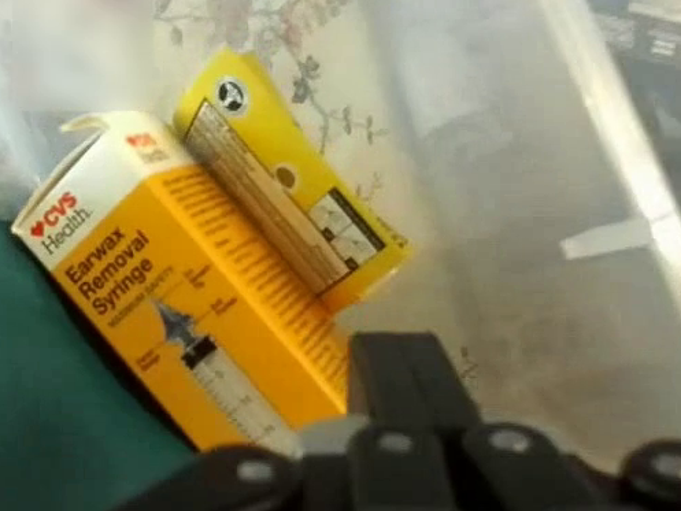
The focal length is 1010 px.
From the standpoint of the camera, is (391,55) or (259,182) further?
(391,55)

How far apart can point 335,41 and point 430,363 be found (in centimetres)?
31.8

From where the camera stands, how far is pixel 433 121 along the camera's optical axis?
1.473 ft

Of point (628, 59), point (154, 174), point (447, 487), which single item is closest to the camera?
point (447, 487)

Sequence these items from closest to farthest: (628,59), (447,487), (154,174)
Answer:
(447,487)
(154,174)
(628,59)

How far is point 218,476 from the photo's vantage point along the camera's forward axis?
11.7 cm

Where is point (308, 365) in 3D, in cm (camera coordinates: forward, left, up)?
(27.7, 0.9, -3.0)

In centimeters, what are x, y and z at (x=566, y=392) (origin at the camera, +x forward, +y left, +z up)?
(46.8, -10.1, -6.2)

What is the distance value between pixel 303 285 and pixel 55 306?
0.244ft

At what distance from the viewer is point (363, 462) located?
0.410 ft

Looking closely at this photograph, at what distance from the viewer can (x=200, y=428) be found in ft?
0.95

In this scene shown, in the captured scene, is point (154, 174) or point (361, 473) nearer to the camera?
point (361, 473)

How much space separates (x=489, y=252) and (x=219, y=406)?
20.9cm

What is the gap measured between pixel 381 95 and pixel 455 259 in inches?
3.20

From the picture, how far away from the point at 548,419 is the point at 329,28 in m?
0.20

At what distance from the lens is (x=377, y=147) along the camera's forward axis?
456 mm

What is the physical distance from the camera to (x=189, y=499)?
113 millimetres

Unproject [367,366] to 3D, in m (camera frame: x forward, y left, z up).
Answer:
(0.155, -0.004, -0.017)

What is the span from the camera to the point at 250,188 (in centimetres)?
29.8

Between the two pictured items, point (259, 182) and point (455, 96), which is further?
point (455, 96)

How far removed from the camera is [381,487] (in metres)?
0.12

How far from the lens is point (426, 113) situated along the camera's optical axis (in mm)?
451

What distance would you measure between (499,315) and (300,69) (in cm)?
14.3
